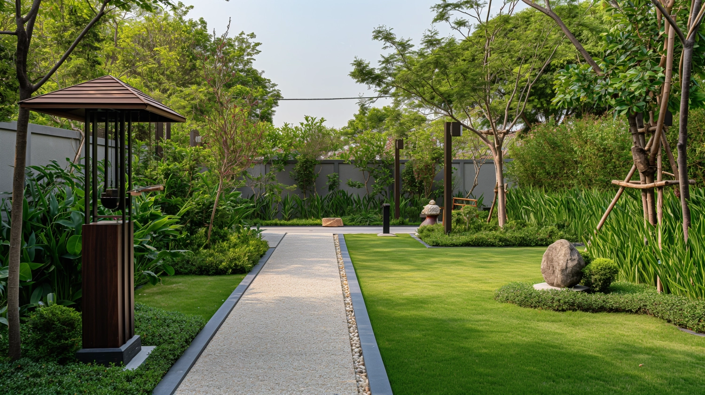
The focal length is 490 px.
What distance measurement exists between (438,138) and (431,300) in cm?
1906

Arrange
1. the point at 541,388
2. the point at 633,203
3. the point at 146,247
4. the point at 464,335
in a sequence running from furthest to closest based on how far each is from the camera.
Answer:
the point at 633,203 > the point at 146,247 > the point at 464,335 > the point at 541,388

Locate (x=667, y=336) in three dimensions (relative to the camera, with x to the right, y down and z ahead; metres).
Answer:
(2.81, 1.24, 4.34)

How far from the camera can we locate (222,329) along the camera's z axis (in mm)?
4520

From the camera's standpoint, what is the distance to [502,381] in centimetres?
334

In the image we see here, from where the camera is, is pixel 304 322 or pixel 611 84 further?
pixel 611 84

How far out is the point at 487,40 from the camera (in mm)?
12492

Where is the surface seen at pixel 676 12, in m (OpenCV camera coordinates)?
(4.11, -2.34, 6.16)

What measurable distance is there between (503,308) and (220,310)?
304 cm

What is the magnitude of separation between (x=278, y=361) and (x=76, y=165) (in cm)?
350

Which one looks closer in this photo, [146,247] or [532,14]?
[146,247]

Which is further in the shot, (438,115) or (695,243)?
(438,115)

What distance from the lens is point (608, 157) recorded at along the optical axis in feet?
39.8

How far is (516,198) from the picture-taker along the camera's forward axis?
13789 mm

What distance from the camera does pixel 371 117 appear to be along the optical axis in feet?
58.9

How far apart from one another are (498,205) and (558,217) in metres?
1.40

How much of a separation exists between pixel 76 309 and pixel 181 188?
4.35m

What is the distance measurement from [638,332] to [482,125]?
19384mm

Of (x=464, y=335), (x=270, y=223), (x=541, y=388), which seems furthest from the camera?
(x=270, y=223)

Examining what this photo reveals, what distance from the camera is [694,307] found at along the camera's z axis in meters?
4.52

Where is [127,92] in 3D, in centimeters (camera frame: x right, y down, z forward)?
(-166, -77, 358)

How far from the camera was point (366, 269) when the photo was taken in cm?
780

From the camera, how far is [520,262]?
848 cm
